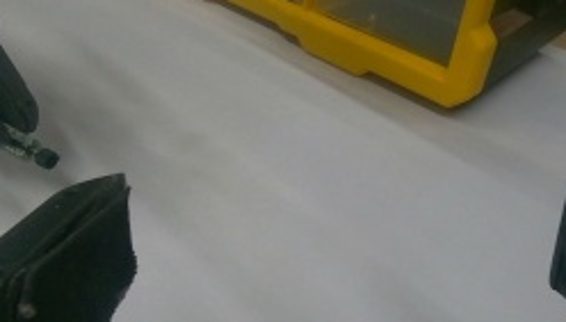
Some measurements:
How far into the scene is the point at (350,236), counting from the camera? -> I'd estimate 22.0 cm.
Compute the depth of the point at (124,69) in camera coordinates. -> About 32.9 cm.
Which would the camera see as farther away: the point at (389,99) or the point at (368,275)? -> Probably the point at (389,99).
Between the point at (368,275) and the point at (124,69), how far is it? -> 21.6 cm
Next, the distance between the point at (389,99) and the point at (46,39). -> Around 24.4 cm.
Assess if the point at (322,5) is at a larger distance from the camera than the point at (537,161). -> Yes.
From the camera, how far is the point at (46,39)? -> That's 35.7 cm.
